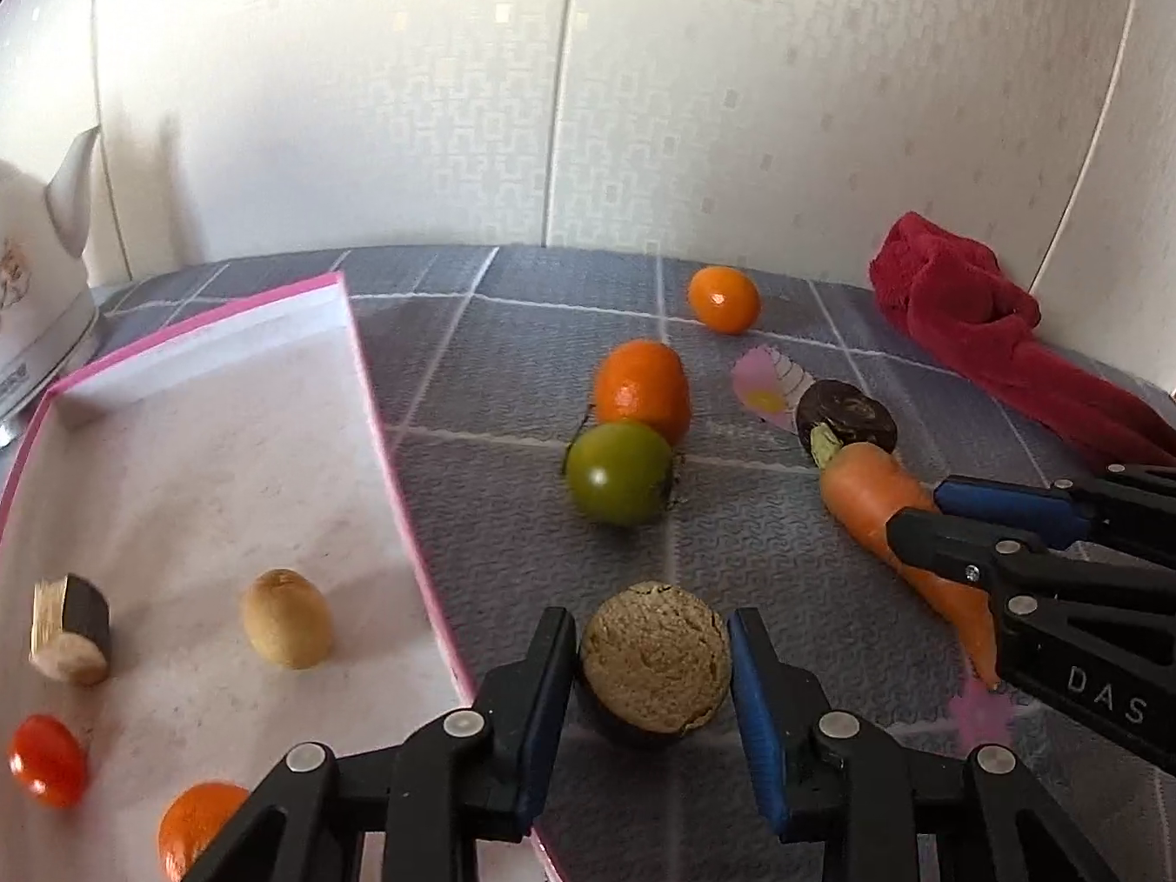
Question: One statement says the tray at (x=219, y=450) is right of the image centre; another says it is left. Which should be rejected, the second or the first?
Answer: the first

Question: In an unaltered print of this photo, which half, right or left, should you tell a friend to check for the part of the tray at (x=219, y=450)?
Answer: left

